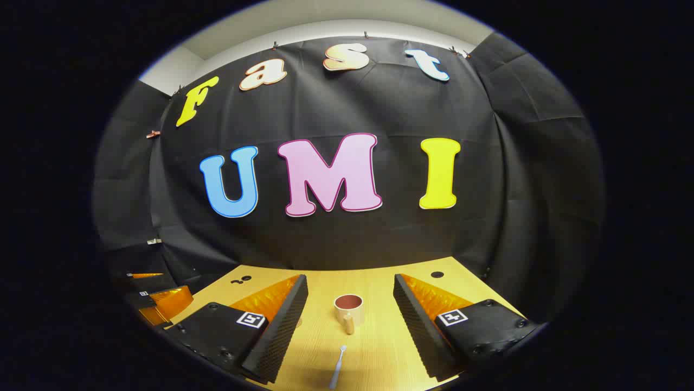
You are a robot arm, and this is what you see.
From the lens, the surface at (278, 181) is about 59.1 centimeters away.
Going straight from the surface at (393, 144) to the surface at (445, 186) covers 27.2 centimeters.
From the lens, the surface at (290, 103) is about 53.6 centimeters away.
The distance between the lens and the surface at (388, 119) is 55.6 centimeters.
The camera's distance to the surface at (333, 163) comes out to 58.1 centimeters.
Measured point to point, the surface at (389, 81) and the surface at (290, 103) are 39.5 centimeters apart.
